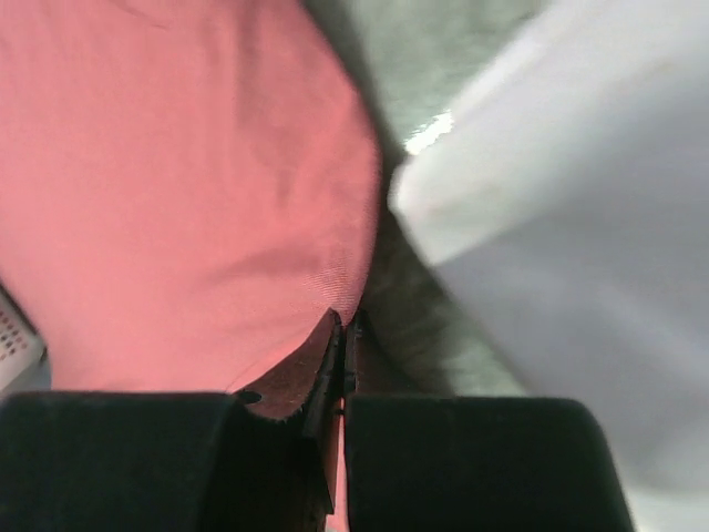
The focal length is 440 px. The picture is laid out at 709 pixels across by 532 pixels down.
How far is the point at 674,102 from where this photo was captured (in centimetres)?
8.5

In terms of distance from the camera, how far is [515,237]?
117 millimetres

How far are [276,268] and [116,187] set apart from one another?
0.419 ft

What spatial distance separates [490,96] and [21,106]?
0.994 feet

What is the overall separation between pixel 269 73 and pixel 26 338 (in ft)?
2.08

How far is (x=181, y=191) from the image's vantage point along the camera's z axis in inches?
8.07

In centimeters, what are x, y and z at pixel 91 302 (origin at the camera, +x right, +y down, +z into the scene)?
(-22.0, 3.1, 34.9)

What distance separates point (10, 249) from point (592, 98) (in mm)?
499

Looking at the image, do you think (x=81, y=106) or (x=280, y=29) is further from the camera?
(x=81, y=106)

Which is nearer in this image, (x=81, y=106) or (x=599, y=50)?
(x=599, y=50)

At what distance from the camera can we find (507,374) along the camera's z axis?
0.468 ft

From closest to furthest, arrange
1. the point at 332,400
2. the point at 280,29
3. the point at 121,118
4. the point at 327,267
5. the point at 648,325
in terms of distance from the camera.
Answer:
1. the point at 332,400
2. the point at 648,325
3. the point at 280,29
4. the point at 327,267
5. the point at 121,118

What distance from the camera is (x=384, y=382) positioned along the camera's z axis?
0.08 metres

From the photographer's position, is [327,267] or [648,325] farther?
[327,267]

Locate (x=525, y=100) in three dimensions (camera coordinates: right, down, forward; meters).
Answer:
(0.038, -0.038, 0.100)

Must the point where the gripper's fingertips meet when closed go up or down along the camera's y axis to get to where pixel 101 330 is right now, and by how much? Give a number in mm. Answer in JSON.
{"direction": "down", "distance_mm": 38}

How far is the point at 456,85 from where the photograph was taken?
0.11 metres

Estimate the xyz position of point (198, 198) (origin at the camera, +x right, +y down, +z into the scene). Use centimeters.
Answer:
(-7.5, -3.0, 19.9)

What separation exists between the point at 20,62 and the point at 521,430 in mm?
324

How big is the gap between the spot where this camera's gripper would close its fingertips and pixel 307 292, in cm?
2.7

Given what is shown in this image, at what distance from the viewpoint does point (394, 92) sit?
124 millimetres

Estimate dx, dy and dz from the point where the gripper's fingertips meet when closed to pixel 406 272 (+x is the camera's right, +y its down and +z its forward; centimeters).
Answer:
(2.0, -1.6, 0.3)

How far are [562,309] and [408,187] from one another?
2.15 inches

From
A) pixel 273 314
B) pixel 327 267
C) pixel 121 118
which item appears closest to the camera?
pixel 327 267

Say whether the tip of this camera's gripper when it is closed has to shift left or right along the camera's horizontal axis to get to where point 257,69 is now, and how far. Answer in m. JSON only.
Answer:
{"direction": "left", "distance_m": 0.031}

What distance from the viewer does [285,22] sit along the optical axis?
13.4 centimetres

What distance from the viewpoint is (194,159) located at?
0.623 ft
